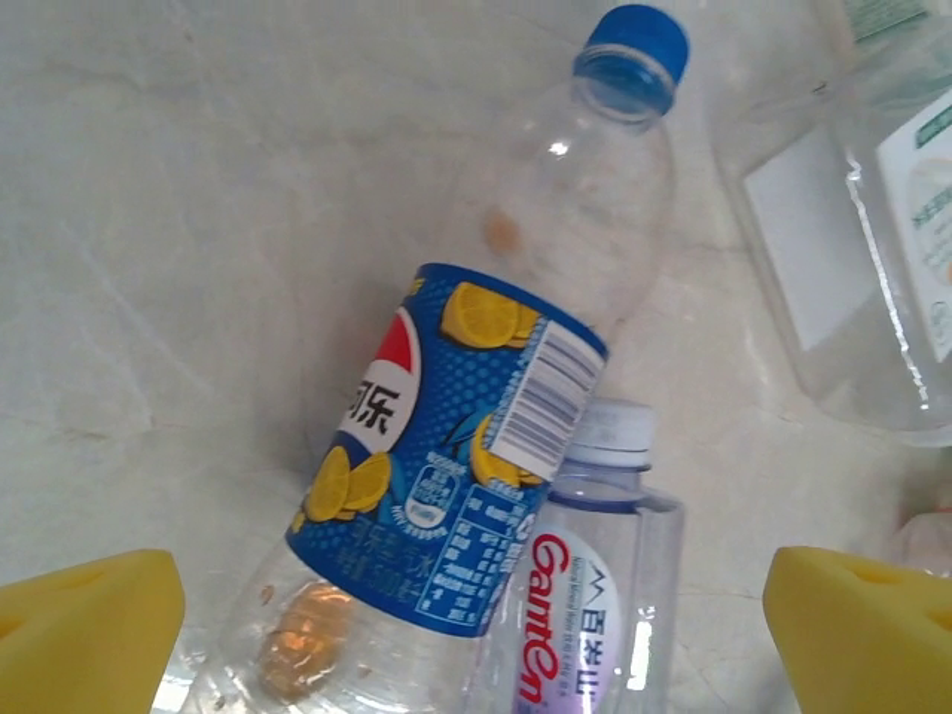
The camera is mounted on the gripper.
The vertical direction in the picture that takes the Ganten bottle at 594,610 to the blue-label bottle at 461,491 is up.
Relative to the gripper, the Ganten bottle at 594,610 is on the right.
